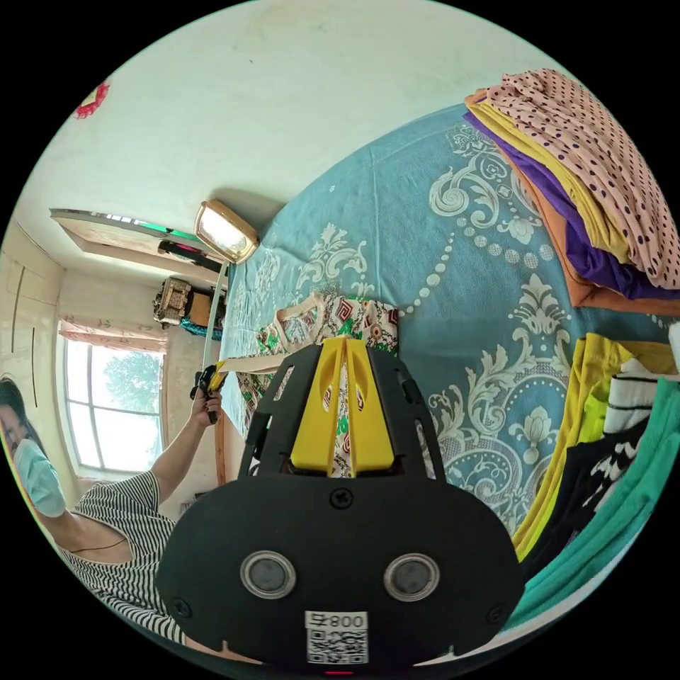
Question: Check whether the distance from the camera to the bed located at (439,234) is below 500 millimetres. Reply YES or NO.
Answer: YES.

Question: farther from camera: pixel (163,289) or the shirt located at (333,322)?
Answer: Pixel (163,289).

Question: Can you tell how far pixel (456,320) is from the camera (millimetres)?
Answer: 242 millimetres.

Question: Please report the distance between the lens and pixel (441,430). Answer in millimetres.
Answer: 235 millimetres.

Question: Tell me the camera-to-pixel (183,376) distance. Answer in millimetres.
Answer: 2831 millimetres.

